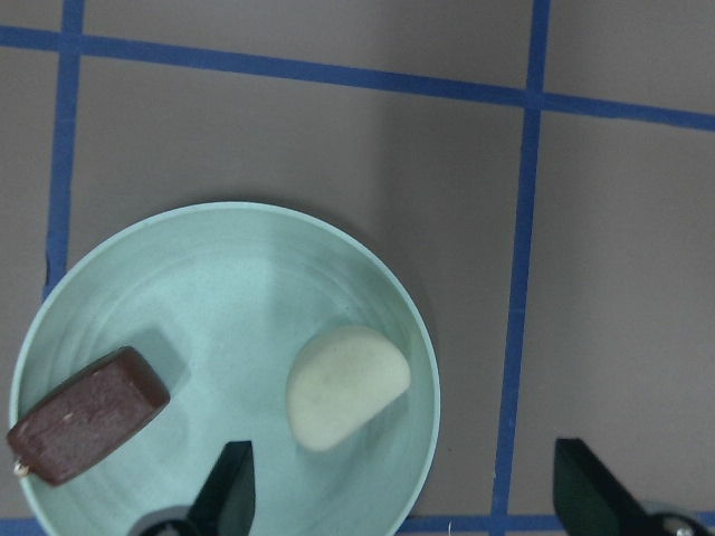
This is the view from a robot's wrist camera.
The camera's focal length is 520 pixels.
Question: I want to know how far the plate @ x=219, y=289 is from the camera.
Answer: 10.3 in

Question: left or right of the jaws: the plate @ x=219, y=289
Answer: left

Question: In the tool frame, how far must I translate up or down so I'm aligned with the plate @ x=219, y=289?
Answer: 1.4 in up

